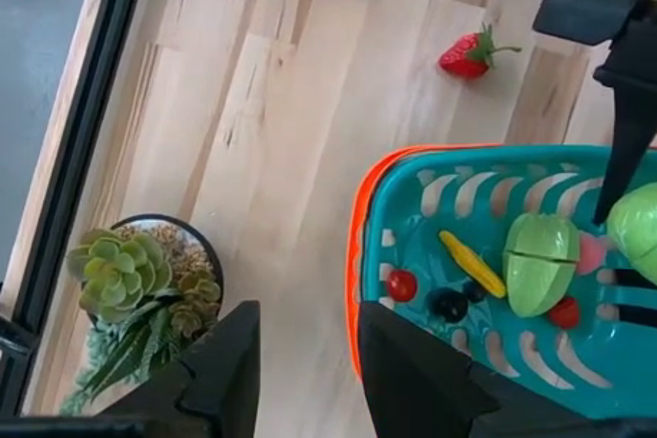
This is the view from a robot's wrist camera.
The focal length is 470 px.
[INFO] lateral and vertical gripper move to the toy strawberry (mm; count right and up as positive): +132, +71
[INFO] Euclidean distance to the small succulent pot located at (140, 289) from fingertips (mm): 220
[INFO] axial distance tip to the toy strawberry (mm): 271
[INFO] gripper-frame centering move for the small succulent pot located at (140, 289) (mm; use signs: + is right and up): -99, -77
